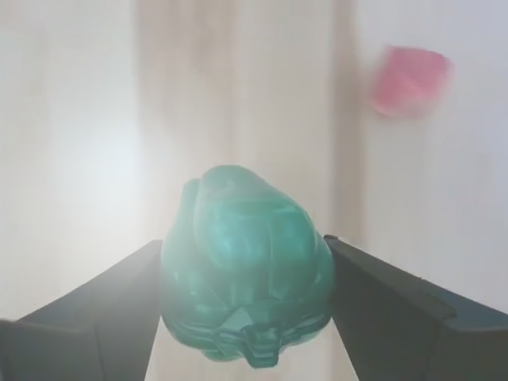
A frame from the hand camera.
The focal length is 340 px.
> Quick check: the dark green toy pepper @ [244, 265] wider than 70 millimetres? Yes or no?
No.
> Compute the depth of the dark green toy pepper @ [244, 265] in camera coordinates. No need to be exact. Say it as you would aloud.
Seventy-seven millimetres.
